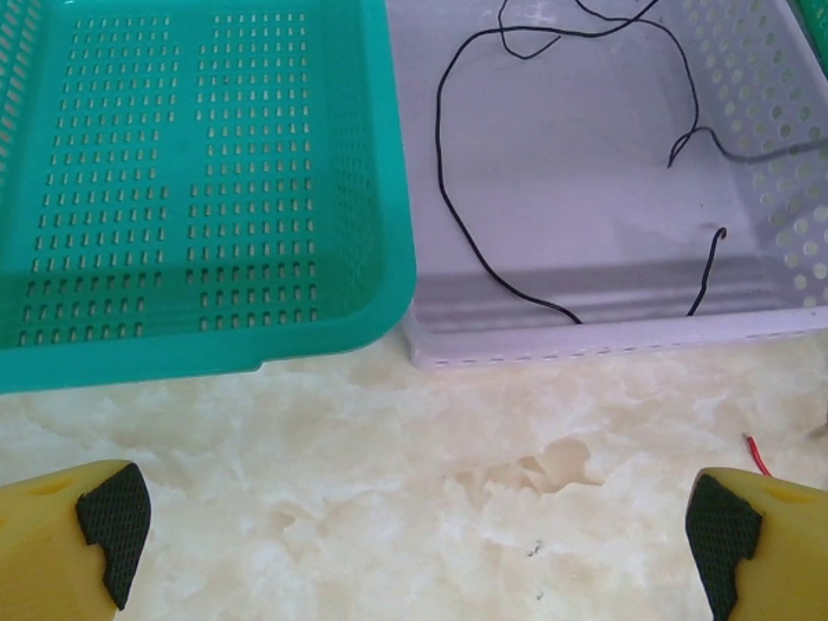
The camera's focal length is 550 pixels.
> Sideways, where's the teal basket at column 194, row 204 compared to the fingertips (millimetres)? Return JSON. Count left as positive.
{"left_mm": 139}
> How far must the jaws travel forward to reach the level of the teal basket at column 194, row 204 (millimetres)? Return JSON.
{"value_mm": 261}
